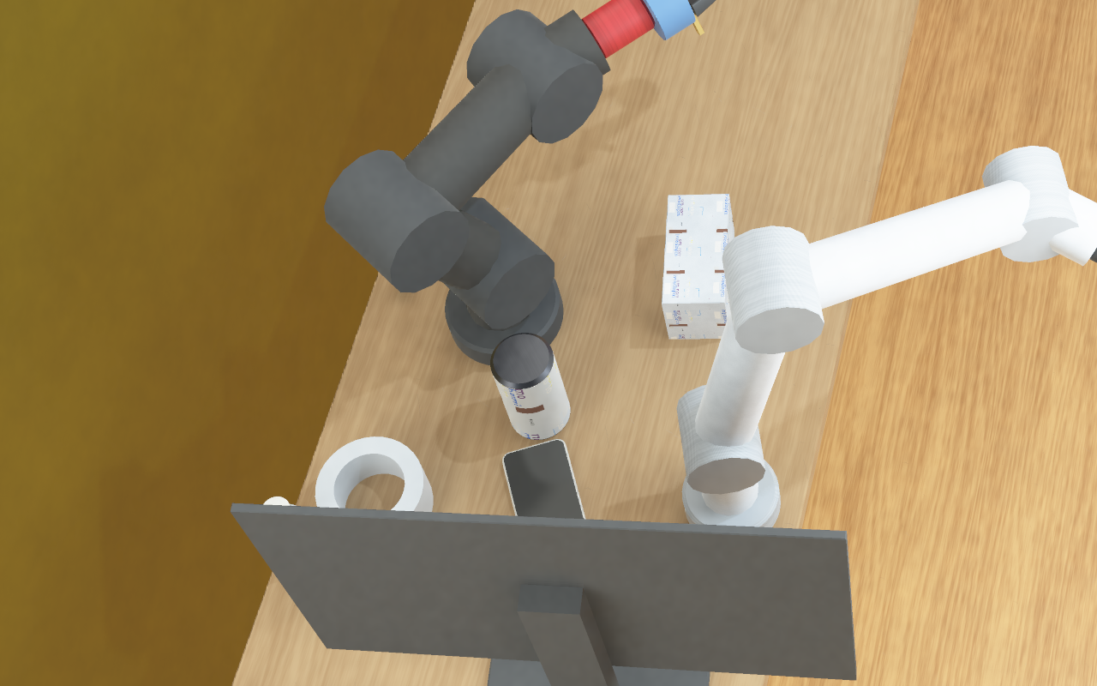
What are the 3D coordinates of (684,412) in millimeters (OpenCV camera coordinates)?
(131, 66, 1873)

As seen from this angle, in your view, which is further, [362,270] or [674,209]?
[362,270]

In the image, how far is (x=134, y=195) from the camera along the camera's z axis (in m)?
2.305

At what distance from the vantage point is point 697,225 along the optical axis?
2.090 meters

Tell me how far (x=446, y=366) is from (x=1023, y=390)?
123.5 cm

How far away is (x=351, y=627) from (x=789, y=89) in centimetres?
83.9

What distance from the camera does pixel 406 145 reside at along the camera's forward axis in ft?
10.363

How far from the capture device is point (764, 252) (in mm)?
1631

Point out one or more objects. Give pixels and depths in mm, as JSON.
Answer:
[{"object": "box", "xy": [696, 266], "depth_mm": 2064}]

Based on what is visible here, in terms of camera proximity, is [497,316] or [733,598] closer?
[733,598]

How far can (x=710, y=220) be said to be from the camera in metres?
2.090

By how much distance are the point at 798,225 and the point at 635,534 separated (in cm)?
68.6

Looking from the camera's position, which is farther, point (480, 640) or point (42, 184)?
point (42, 184)

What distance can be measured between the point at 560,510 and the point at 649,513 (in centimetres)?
9.3

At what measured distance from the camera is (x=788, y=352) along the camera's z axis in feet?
6.829

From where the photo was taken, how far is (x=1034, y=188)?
5.916 ft

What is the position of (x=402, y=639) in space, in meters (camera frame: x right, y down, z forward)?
(-0.139, 0.281, 1.851)

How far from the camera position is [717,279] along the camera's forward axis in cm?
205.2
